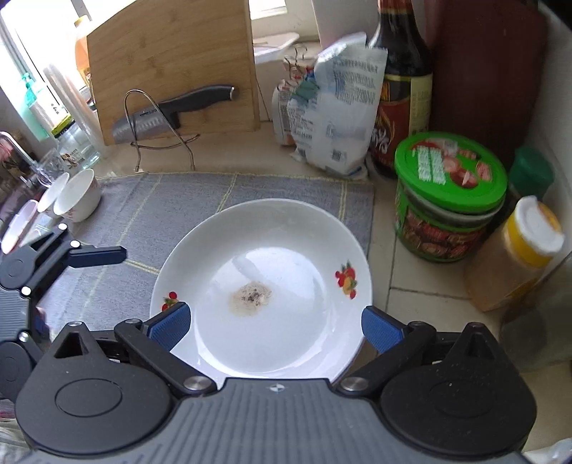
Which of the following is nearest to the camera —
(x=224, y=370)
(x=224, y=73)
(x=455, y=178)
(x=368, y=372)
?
(x=368, y=372)

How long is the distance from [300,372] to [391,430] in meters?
0.144

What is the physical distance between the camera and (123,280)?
29.5 centimetres

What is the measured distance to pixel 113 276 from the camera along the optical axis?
302 mm

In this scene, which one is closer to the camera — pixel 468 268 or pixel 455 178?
pixel 455 178

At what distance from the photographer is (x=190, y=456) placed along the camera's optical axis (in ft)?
0.112

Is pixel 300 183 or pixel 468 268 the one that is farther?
pixel 300 183

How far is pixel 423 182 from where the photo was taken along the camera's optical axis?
170 millimetres

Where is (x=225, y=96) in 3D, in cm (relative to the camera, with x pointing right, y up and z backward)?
(-5.9, 17.1, -26.9)

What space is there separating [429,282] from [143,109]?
43.5cm

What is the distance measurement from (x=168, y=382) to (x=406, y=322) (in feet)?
0.633

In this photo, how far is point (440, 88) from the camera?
174 millimetres

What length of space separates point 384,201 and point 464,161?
104 millimetres

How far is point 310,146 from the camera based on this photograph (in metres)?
0.287

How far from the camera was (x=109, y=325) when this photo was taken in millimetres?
262

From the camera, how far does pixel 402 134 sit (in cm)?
22.2

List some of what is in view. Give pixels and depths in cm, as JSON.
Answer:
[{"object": "grey mat", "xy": [171, 211], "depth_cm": 34.0}]

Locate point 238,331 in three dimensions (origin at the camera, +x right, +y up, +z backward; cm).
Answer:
(-3.2, -7.2, -21.1)
